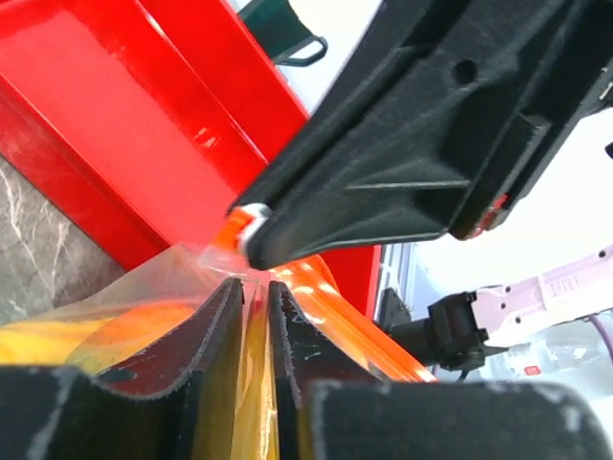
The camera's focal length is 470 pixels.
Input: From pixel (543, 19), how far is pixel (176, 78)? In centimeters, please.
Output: approx 42.8 centimeters
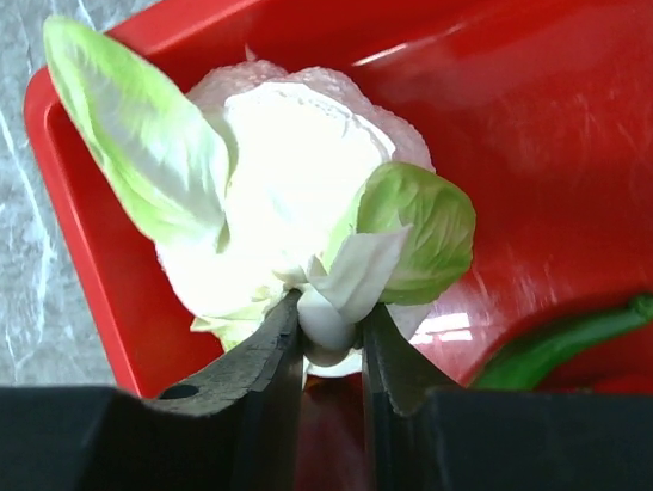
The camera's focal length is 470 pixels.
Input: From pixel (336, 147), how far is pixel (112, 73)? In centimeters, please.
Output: approx 7.1 centimeters
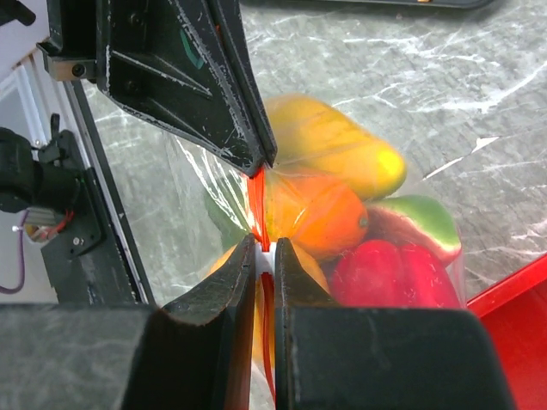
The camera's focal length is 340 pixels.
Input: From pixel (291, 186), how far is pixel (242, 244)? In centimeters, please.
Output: approx 6.4 centimeters
